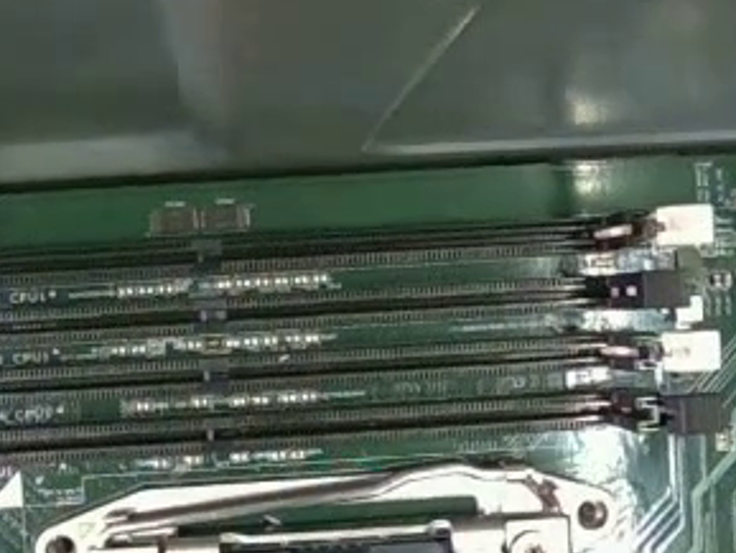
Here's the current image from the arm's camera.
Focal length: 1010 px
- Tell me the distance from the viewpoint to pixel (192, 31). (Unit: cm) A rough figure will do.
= 10
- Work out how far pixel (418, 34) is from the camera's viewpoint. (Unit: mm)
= 102
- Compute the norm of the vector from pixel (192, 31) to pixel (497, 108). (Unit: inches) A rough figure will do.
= 2
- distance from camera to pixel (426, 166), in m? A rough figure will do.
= 0.18
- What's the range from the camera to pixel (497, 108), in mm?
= 143
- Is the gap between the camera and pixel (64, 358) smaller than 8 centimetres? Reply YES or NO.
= NO
